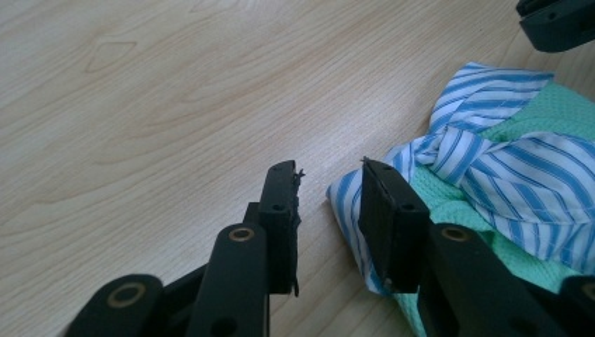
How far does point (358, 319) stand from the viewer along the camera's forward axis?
0.14m

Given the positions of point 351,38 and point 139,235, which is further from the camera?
point 351,38

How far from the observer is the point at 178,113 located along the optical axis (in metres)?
0.16

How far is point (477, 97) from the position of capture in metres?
0.15

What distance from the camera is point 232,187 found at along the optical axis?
0.15 meters

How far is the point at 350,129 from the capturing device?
165 millimetres

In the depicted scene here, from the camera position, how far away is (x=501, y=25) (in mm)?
195

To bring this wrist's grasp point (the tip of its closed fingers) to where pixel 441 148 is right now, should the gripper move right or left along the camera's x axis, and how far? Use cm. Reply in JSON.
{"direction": "right", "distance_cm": 5.7}

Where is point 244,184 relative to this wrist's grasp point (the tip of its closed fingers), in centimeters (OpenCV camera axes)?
(-3.6, 0.0, 3.9)

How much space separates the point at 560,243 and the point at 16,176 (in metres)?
0.25

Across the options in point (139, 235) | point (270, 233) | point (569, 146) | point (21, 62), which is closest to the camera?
point (270, 233)

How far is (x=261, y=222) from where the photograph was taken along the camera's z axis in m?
0.07

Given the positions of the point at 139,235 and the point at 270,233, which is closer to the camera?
the point at 270,233

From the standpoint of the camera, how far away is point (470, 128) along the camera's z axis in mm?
151

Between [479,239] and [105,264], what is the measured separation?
148 millimetres

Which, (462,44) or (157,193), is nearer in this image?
(157,193)

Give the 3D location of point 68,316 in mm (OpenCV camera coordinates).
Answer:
(-99, 64, 130)

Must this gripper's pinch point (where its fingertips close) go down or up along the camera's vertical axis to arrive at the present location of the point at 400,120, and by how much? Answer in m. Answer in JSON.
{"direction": "up", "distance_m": 0.034}

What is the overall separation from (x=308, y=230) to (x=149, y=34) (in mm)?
146

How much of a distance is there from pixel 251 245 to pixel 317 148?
10.1 centimetres

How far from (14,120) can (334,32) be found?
181 mm

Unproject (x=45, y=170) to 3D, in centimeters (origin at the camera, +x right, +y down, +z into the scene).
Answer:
(-12.5, 0.1, 14.9)

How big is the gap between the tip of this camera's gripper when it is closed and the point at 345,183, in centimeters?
1.9

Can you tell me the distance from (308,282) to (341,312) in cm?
2.0

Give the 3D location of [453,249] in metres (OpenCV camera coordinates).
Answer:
(0.033, 0.017, 0.064)

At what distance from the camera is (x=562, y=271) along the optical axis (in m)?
0.14

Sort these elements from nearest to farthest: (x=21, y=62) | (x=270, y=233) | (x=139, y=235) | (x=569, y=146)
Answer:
(x=270, y=233), (x=569, y=146), (x=139, y=235), (x=21, y=62)
